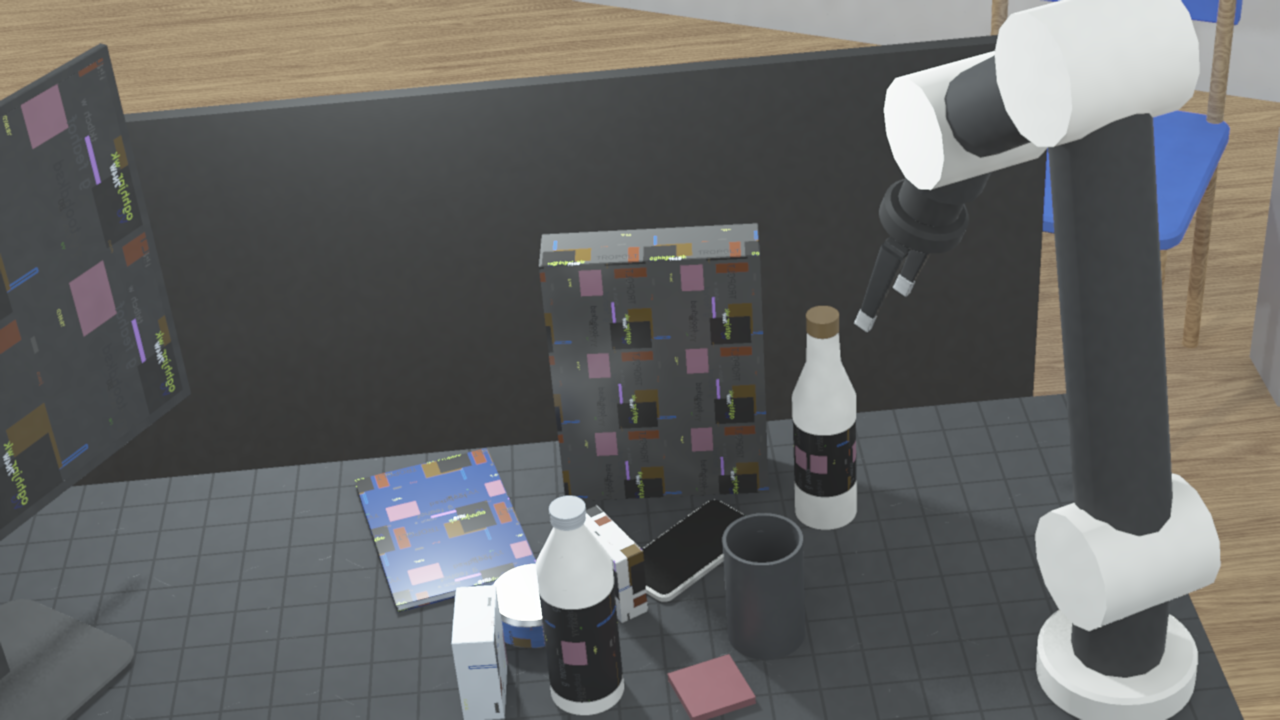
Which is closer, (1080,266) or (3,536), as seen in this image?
(1080,266)

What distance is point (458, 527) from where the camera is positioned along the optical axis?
1.97 m

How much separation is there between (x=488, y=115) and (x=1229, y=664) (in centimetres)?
147.8

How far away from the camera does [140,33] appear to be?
504.4cm

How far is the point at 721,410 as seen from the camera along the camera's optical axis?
193.9cm

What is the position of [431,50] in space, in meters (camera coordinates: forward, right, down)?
(4.853, -0.506, -0.751)

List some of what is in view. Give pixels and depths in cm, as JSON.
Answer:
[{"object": "book", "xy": [443, 528], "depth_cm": 197.0}, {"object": "box", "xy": [657, 361], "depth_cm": 190.6}]

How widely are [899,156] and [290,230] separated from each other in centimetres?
78.0

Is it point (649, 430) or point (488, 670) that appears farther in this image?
point (649, 430)

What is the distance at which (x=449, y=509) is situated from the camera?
199.4 cm

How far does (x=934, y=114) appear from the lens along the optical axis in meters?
1.74

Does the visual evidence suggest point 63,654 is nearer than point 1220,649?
Yes

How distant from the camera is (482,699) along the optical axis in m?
1.75

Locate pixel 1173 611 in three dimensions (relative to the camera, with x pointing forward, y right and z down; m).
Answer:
(1.818, 0.485, 0.228)

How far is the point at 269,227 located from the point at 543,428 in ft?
1.40

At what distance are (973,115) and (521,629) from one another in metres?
0.61

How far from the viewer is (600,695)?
175.0 centimetres

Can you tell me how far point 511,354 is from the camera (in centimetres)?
239.1
